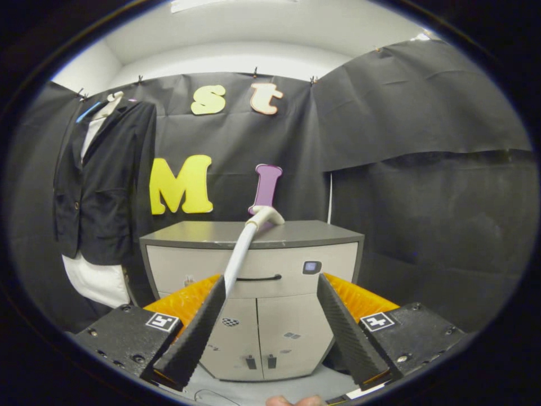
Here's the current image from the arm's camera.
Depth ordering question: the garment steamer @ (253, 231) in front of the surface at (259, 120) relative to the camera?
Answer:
Yep.
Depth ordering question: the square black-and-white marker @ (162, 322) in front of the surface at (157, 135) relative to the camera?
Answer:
Yep.
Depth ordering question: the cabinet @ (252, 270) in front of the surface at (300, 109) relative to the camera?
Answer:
Yep.
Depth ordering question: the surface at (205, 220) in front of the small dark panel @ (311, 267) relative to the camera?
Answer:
Nope.
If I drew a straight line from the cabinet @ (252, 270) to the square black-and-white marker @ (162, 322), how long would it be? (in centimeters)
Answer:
~33.2cm.
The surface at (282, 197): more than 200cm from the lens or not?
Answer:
Nope.
